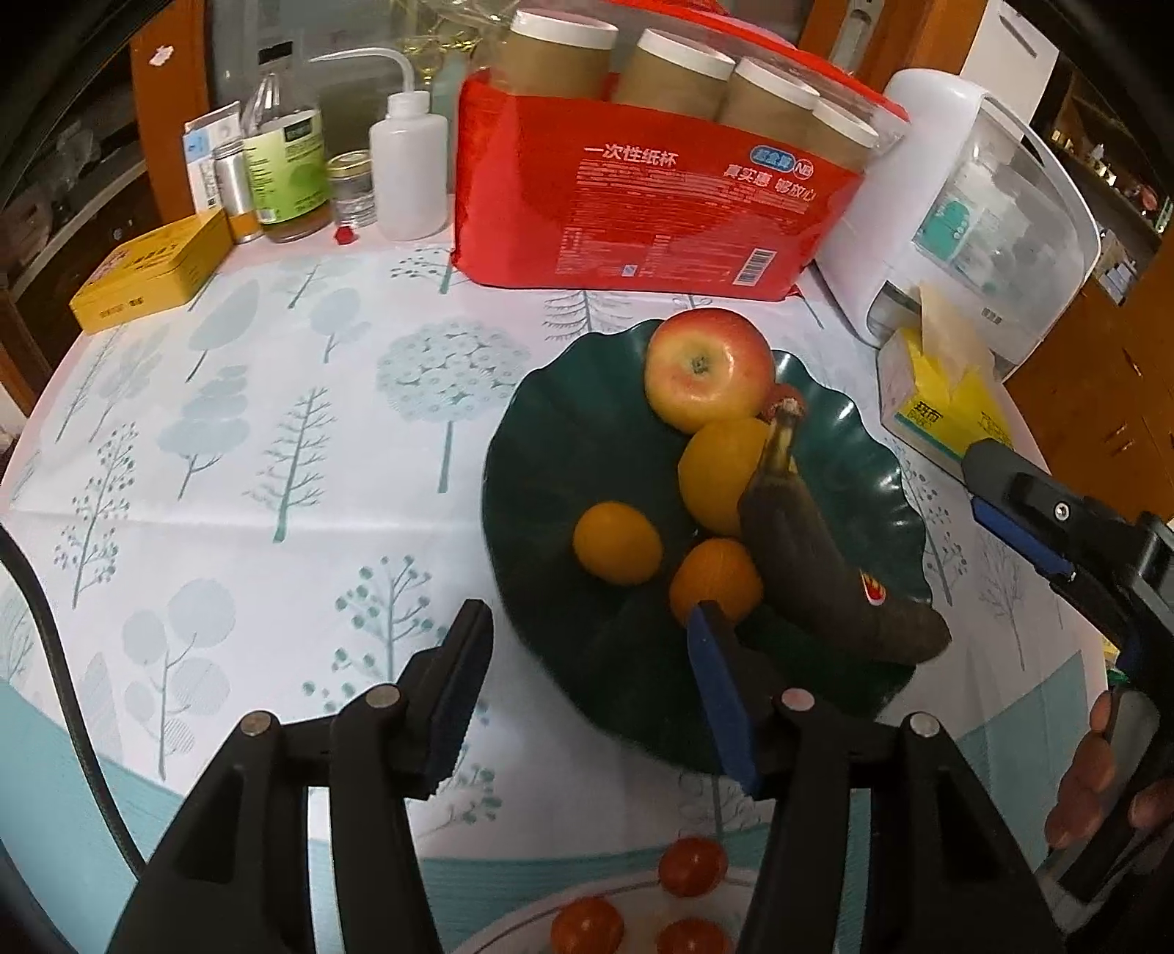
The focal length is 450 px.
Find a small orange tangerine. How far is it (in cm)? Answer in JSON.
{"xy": [716, 580], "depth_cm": 16.0}
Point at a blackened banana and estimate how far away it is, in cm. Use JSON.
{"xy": [822, 580], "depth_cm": 15.1}
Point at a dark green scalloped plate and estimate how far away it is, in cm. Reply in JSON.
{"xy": [558, 441], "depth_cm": 21.3}
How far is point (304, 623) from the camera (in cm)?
16.2
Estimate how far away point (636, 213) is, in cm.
23.8
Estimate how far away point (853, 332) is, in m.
0.352
